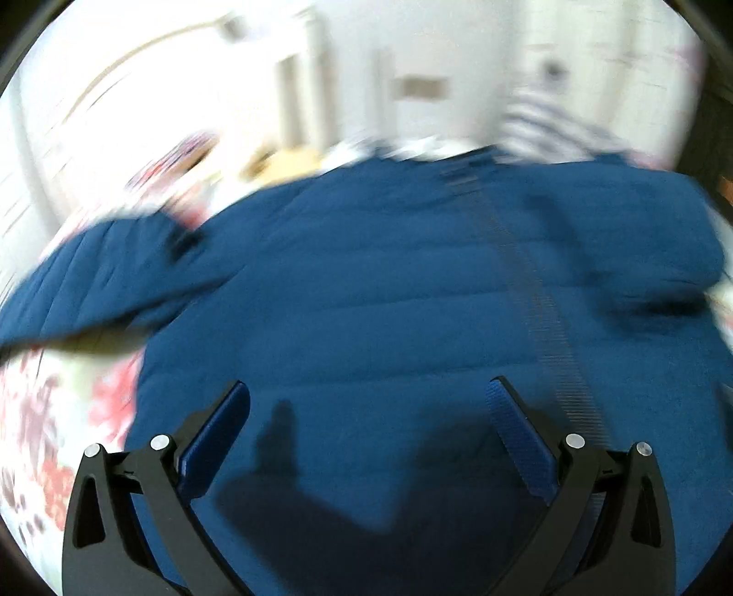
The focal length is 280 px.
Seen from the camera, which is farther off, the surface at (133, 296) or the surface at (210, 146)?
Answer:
the surface at (210, 146)
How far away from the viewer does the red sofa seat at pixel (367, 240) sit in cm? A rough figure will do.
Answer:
I don't see the red sofa seat anywhere in the frame.
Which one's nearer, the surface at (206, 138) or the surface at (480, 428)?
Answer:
the surface at (480, 428)
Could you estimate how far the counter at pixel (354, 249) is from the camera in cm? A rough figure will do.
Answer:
I don't see any counter in this image.
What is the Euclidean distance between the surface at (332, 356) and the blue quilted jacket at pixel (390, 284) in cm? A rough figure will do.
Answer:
6 cm
